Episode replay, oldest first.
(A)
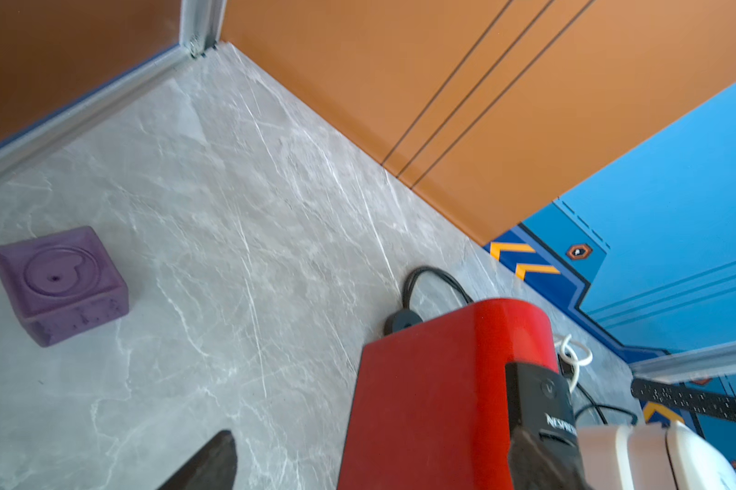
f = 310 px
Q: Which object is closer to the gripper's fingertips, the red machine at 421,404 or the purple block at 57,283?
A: the red machine
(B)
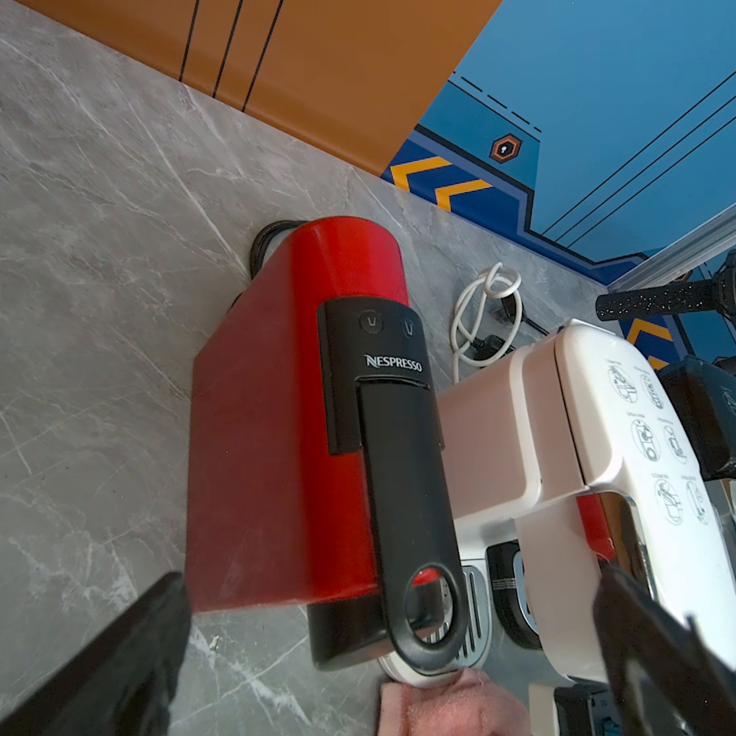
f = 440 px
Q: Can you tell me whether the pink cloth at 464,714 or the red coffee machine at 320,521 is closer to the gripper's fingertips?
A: the red coffee machine
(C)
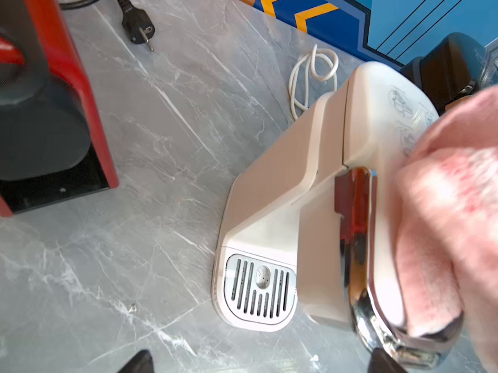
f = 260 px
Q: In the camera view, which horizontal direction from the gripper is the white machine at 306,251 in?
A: right
